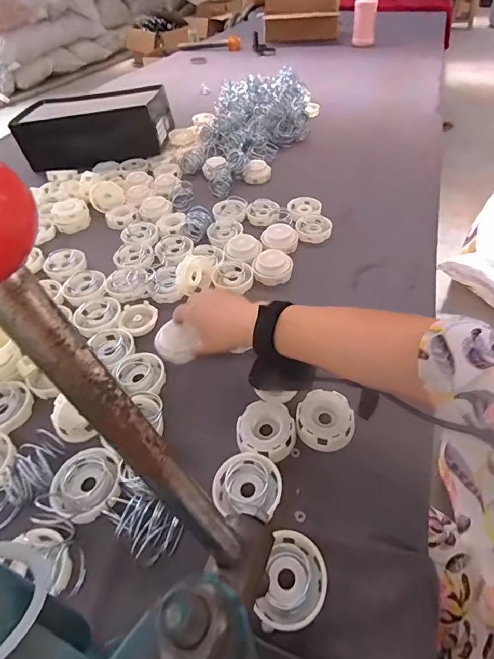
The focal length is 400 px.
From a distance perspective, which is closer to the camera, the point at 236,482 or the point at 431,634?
the point at 431,634

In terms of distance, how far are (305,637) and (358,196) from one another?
0.687m

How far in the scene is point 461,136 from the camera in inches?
91.40

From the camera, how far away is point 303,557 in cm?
38.8

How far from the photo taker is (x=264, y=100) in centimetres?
110.7

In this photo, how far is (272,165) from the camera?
0.931 metres

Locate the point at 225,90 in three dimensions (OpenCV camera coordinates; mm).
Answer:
(-68, -785, 1190)

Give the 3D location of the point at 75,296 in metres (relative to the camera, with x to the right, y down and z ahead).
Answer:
(-0.274, -0.064, 0.663)

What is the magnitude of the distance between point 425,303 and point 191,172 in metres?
0.645

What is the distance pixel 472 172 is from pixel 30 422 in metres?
2.740

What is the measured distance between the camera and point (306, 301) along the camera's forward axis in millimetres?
641

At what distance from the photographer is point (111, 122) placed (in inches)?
44.24

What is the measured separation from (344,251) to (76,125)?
2.988ft

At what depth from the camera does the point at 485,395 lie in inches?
10.35

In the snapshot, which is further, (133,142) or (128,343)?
(133,142)

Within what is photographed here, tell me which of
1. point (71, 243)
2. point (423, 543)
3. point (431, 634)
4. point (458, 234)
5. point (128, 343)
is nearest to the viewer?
point (431, 634)

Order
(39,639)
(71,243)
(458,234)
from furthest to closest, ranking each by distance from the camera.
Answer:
(458,234)
(71,243)
(39,639)

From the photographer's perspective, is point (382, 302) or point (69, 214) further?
point (69, 214)

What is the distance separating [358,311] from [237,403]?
0.193 meters

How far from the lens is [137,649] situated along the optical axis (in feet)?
0.317

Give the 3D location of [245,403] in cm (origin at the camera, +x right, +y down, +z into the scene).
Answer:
(0.0, 7.9, 49.6)

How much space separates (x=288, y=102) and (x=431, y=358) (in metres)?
0.921

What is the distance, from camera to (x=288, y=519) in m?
0.415
